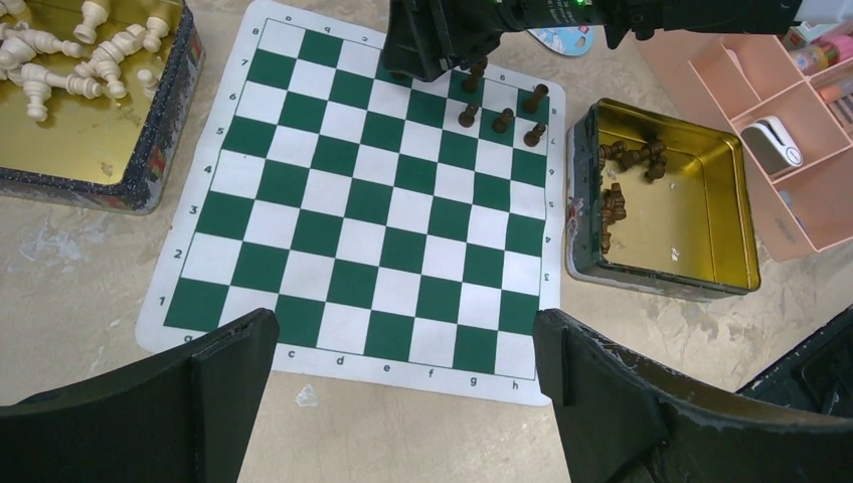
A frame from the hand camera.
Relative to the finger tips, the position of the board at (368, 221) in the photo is higher.
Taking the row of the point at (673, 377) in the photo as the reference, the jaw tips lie above it.
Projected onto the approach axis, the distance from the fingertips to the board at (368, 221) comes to 18.7 cm.
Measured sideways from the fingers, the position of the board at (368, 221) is 4.8 cm to the left.
